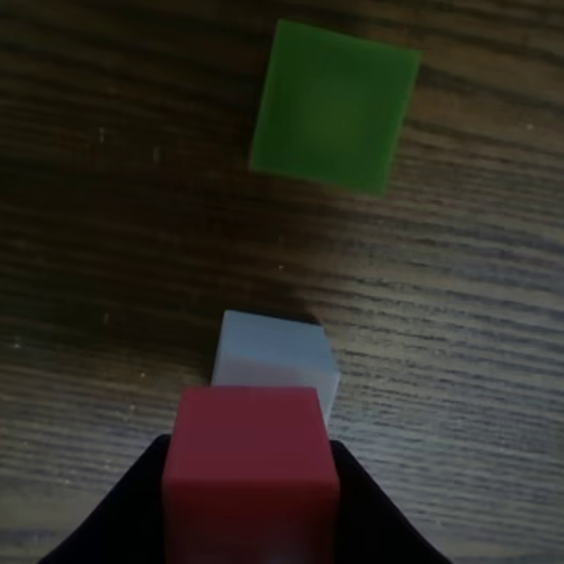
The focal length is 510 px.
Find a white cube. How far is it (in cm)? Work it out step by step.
Location: (278, 359)
Edge pixels: (218, 347), (338, 377)
Apparent span = √((338 − 218)² + (377 − 347)²) = 124 px
True span ≈ 2.6 cm
Depth = focal length × true span / apparent span = 510 × 2.6 / 124 = 10.7 cm
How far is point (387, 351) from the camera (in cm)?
13.4
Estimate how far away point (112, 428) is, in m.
0.140
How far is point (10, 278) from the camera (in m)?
0.127
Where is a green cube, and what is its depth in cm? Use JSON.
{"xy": [336, 107], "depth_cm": 9.0}
